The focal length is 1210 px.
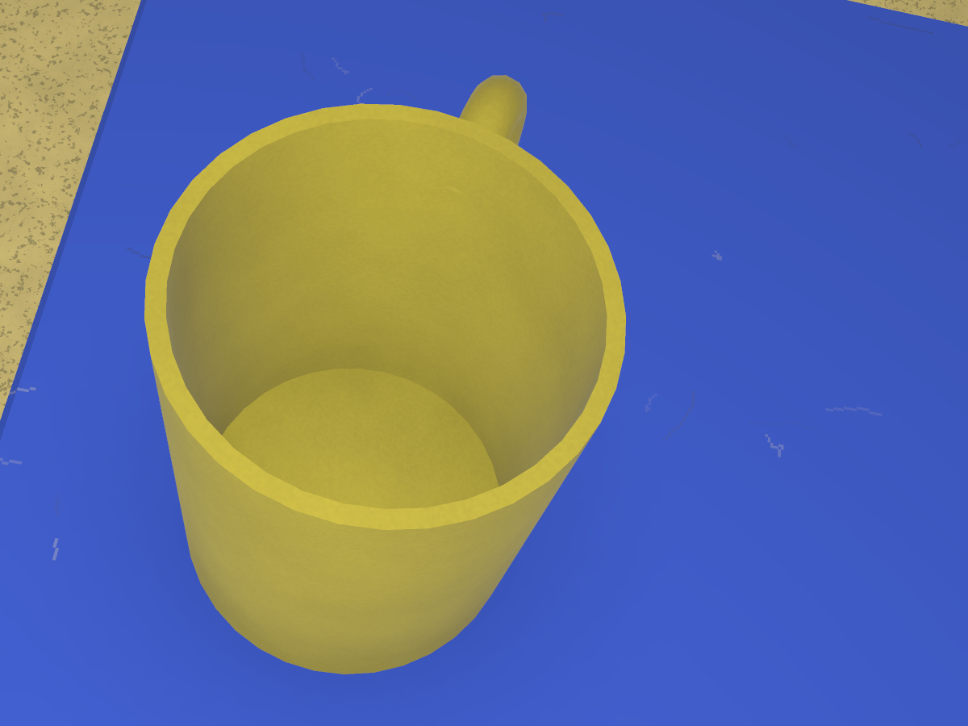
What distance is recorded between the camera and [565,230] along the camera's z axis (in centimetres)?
19.5

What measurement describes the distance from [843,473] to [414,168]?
14.3 cm

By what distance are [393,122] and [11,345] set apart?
3.221 feet

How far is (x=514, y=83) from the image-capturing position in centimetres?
22.3

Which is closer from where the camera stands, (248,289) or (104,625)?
(248,289)

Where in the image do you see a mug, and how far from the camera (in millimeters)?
(376, 370), 278 millimeters

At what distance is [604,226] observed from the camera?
310 millimetres

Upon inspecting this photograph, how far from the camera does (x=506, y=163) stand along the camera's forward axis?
0.642 ft

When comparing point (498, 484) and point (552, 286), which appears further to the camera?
point (498, 484)

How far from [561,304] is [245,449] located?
3.63 inches

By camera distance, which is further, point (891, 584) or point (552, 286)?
point (891, 584)

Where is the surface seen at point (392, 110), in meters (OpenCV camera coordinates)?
(-0.015, -0.041, 0.195)

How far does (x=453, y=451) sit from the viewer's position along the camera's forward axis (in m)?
0.27

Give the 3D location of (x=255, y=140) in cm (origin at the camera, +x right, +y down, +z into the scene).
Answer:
(-3.6, -3.5, 18.8)

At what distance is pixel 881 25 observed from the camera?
357mm

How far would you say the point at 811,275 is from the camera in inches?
12.35

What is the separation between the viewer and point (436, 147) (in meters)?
0.20

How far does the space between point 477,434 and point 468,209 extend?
76 mm
